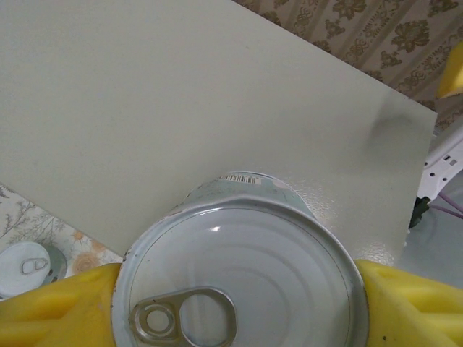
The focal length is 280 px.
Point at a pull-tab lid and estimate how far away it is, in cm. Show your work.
Pixel: (242, 281)
Edge pixels: (119, 273), (357, 273)
Span in pixels = 357 - 119 = 238 px
True span ≈ 6.8 cm
Distance = focal length × true span / span in pixels = 280 × 6.8 / 238 = 8.0 cm
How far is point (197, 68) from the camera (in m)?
0.202
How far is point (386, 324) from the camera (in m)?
0.074
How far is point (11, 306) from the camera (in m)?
0.067
